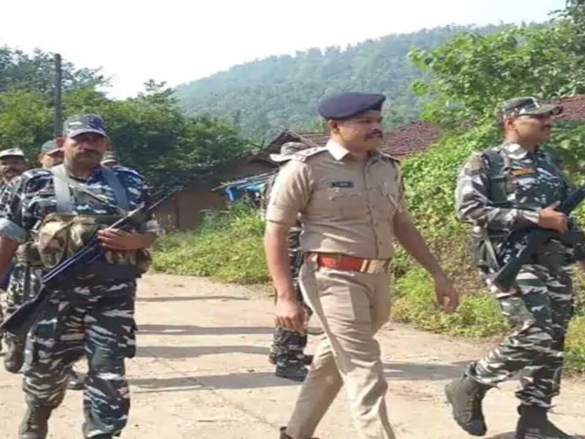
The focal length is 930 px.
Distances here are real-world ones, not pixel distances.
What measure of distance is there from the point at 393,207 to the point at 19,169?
3902 mm

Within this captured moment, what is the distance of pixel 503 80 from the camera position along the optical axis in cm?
1391

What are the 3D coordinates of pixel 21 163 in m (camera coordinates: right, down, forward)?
(-2.10, -0.43, 7.25)

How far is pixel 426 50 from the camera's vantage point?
1370 cm

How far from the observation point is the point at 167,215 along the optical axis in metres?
27.8

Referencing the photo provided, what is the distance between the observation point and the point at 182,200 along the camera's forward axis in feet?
92.2

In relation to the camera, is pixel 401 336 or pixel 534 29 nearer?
pixel 401 336

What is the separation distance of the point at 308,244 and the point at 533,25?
501 inches

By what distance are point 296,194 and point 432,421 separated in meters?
1.99

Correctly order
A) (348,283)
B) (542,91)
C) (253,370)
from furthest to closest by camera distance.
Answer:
(542,91)
(253,370)
(348,283)

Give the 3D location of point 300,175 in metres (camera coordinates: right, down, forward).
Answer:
(0.03, -0.20, 4.15)

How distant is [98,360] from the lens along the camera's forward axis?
4365mm

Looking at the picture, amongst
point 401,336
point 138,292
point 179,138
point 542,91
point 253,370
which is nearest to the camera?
point 253,370

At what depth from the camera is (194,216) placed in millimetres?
28064

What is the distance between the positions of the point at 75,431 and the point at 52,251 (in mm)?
1368

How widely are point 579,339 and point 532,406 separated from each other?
9.91 feet

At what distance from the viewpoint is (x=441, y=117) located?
1444cm

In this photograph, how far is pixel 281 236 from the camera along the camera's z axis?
4.13 m

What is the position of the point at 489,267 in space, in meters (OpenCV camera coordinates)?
(1.06, 0.26, 4.99)

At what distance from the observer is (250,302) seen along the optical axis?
39.4ft

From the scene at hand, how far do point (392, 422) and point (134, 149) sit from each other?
77.7ft

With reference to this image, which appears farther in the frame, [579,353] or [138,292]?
[138,292]
